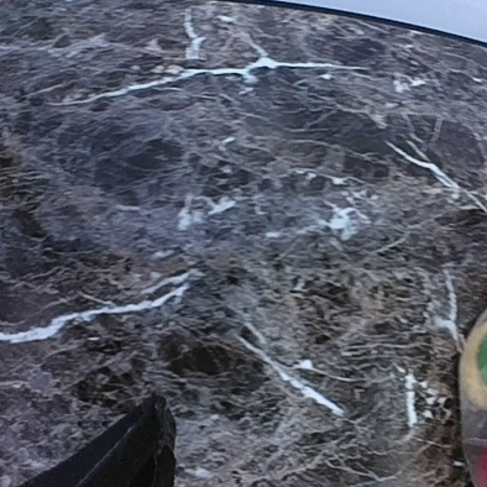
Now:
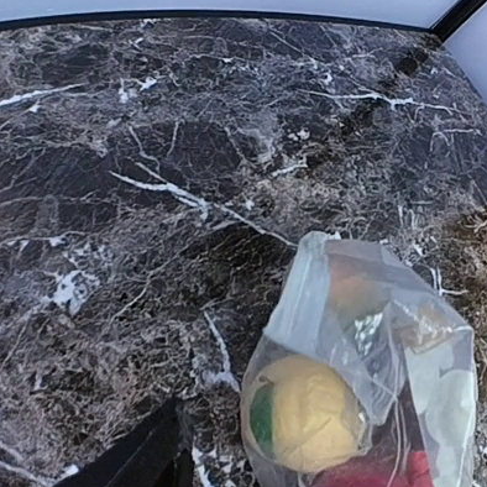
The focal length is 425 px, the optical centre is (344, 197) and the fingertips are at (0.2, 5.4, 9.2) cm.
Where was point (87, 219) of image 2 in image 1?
[365, 172]
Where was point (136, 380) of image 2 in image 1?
[382, 305]
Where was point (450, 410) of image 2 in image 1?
out of view
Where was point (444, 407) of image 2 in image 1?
out of view
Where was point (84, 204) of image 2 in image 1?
[364, 160]
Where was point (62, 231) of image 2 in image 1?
[344, 175]
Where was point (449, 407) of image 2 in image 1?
out of view
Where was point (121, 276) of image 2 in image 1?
[387, 222]
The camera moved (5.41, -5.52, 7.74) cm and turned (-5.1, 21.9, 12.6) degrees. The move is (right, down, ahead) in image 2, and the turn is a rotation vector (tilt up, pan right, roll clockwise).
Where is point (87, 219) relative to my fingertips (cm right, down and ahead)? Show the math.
In image 1: (365, 172)
Lens distortion: too large to triangulate
Estimated depth ≈ 25.4 cm
Right of the camera ≈ -17.6 cm
Down from the camera ≈ 1.5 cm
Offset = (right, down, depth) - fingertips = (-17.6, 1.5, 25.4) - (0.2, 5.4, 9.2) = (-17.8, -3.9, 16.2) cm
Would closing now pinch that exact spot? no
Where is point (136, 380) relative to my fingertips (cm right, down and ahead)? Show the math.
In image 1: (382, 305)
Lens distortion: too large to triangulate
Estimated depth ≈ 22.4 cm
Right of the camera ≈ -12.8 cm
Down from the camera ≈ 11.3 cm
Offset = (right, down, depth) - fingertips = (-12.8, 11.3, 22.4) - (0.2, 5.4, 9.2) = (-13.0, 5.9, 13.2) cm
Would closing now pinch that exact spot? no
